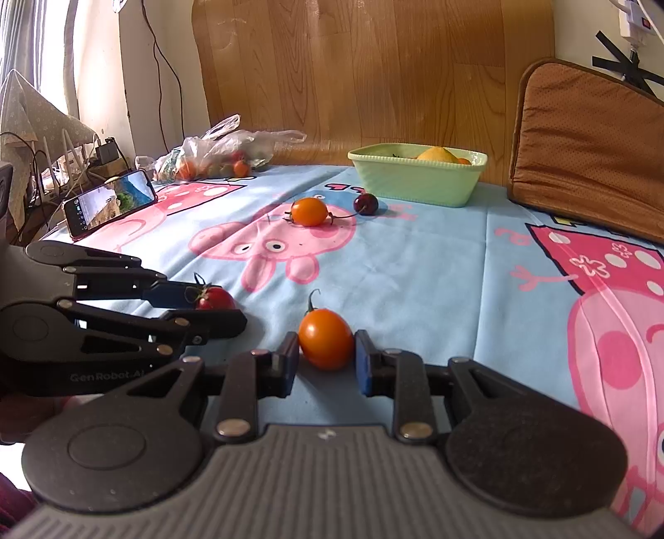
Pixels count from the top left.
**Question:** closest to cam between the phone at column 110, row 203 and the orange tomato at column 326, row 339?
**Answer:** The orange tomato

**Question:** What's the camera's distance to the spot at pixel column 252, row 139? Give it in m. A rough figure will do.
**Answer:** 0.52 m

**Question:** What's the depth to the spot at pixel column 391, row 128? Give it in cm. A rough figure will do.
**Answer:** 51 cm

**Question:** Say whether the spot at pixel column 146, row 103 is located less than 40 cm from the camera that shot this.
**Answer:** No

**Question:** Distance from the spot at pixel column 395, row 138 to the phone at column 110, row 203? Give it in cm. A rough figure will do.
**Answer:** 51 cm

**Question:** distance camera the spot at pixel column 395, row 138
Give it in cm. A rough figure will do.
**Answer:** 52 cm

